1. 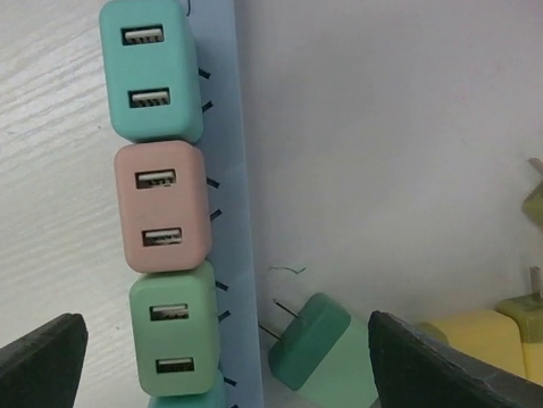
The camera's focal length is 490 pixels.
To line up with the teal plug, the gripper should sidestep left.
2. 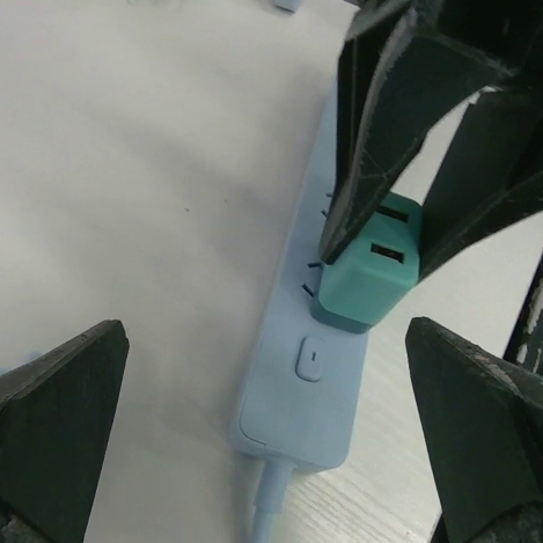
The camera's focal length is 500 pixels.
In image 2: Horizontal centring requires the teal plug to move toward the left.
